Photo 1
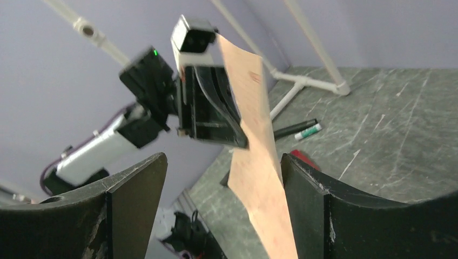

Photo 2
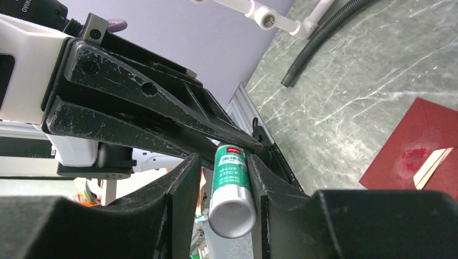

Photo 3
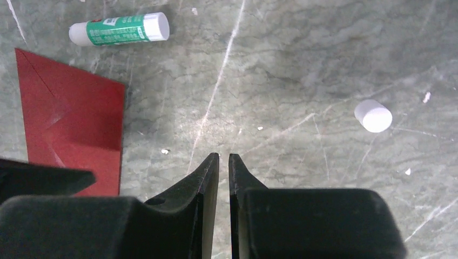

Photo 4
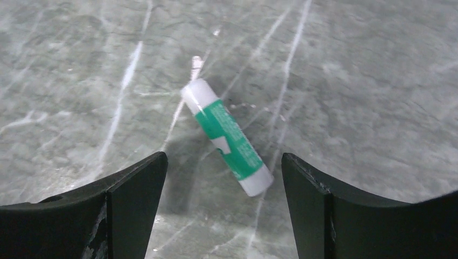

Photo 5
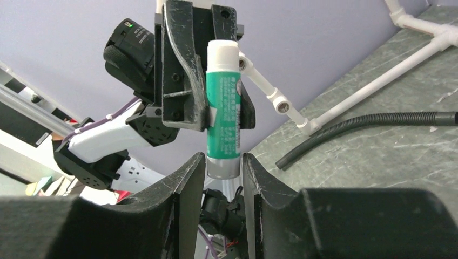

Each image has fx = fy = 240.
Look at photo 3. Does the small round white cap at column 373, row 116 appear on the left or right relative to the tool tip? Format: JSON {"value": "right"}
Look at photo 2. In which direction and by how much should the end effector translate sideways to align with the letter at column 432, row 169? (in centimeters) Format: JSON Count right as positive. {"right_cm": 28.8}
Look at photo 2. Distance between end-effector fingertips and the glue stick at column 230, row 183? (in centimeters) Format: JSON {"value_cm": 3.5}
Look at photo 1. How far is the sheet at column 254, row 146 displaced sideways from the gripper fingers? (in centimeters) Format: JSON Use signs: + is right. {"right_cm": 2.8}
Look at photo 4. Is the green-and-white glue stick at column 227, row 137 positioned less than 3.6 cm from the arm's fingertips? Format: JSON {"value": true}
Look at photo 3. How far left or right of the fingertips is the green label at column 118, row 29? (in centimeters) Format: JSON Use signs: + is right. {"right_cm": -8.0}
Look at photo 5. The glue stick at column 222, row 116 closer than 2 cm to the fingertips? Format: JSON {"value": false}
